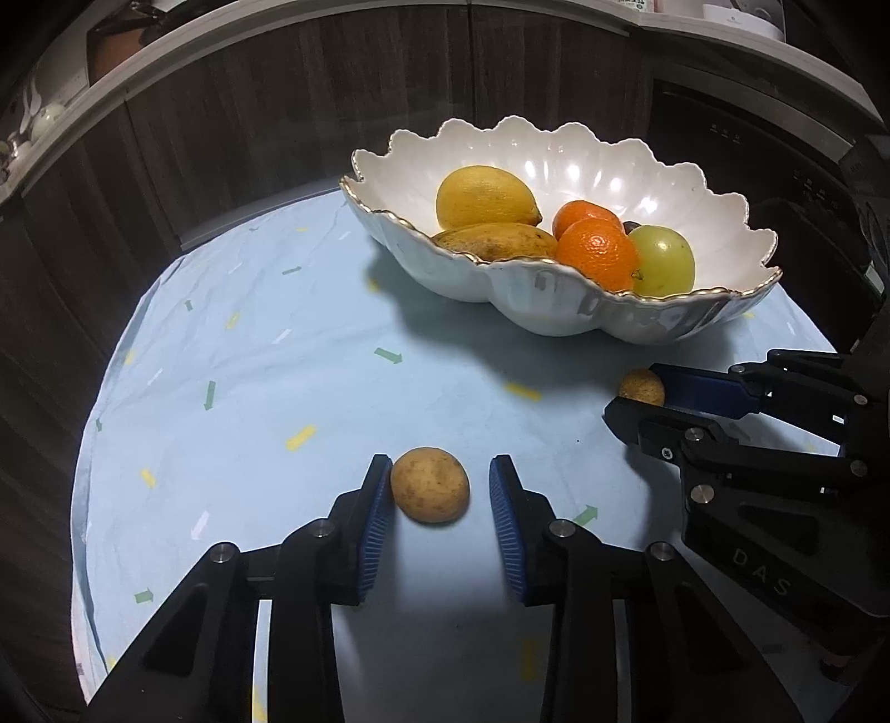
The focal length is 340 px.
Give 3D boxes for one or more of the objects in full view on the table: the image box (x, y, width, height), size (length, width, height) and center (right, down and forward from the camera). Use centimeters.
- brown potato: [390, 447, 79, 76]; [2.5, 2.2, 2.0]; [-0.5, 4.4, 11.0] cm

